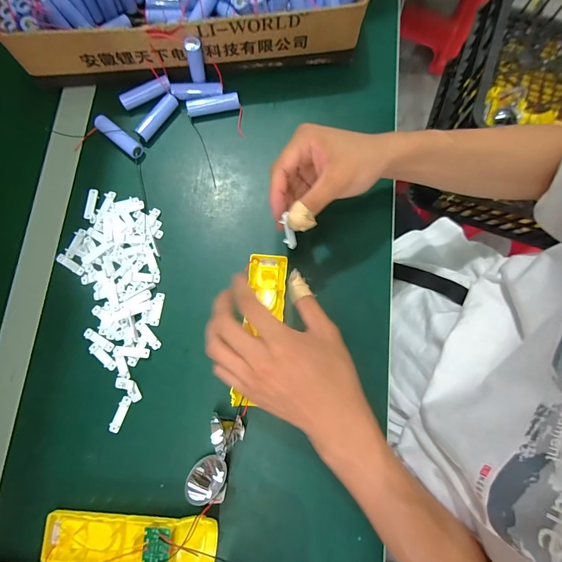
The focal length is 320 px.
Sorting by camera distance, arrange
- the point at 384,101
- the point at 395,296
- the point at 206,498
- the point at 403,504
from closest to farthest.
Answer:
1. the point at 403,504
2. the point at 206,498
3. the point at 384,101
4. the point at 395,296

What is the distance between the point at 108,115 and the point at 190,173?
0.129m

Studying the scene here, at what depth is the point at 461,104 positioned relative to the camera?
1.820ft

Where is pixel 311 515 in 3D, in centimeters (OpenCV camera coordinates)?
(3.1, 23.8, 32.8)

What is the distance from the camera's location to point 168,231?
0.392 metres

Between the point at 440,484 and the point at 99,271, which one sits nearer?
the point at 440,484

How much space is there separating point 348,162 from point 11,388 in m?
0.429

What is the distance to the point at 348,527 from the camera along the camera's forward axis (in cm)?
32.5

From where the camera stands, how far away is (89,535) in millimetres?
311

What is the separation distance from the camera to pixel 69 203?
0.396 m

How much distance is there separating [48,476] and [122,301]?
0.648ft

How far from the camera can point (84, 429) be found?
0.349 meters

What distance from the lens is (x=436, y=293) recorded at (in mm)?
456

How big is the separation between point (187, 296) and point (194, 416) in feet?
0.437

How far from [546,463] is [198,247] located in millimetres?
375

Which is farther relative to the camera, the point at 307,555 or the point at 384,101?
the point at 384,101

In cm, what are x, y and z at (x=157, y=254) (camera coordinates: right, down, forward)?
(-14.5, -3.1, 38.1)

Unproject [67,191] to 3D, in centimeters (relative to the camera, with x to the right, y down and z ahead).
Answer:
(-26.1, -11.0, 39.6)

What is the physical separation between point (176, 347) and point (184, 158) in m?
0.236

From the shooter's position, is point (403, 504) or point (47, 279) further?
point (47, 279)

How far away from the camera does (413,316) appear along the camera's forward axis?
0.456 metres

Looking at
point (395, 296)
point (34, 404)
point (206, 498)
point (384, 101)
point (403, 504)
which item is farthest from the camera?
point (395, 296)

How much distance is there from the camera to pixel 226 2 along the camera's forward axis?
39.5cm
